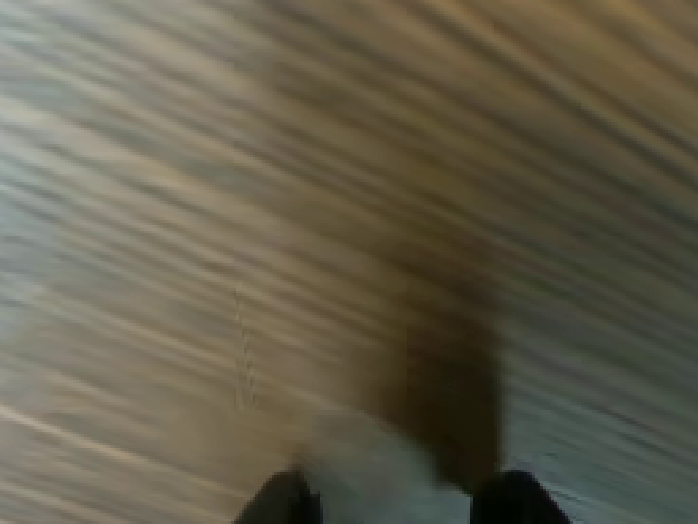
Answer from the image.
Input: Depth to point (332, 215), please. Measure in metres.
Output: 0.090m.
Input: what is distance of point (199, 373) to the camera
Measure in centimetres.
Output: 9.6cm.
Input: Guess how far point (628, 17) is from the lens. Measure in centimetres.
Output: 8.3cm.
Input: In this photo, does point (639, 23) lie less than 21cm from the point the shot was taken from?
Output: Yes.
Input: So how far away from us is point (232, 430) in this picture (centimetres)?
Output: 9.9cm.
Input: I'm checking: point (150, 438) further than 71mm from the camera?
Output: Yes.
